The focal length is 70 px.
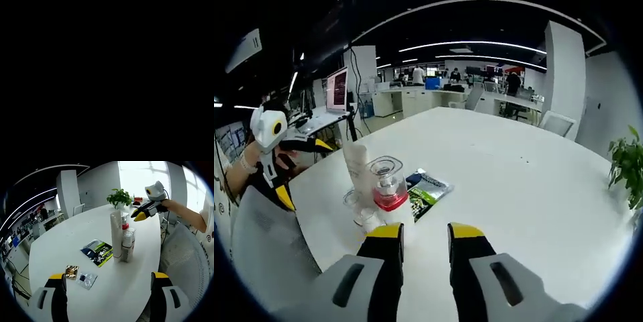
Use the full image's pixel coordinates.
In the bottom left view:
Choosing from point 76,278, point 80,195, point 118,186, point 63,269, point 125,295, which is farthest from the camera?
point 80,195

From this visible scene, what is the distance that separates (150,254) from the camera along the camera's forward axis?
0.271 metres

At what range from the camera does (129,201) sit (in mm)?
907

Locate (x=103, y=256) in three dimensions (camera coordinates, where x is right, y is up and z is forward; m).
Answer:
(-0.023, -0.062, 0.296)

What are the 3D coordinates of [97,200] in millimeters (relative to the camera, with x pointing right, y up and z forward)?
(-469, 1766, 2704)

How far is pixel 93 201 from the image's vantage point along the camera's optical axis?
2819 mm

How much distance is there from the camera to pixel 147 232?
0.416 m

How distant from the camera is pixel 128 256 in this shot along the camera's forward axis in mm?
238

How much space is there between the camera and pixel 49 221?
219.1cm

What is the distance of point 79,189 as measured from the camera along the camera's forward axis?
2.687m

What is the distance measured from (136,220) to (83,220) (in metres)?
0.645

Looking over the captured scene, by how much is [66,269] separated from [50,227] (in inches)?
134.50

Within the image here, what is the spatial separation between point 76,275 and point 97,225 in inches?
16.92

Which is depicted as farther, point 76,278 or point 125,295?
point 76,278

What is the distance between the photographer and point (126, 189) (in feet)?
6.330

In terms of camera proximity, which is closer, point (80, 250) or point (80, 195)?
point (80, 250)

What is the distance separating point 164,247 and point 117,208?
3.060 ft
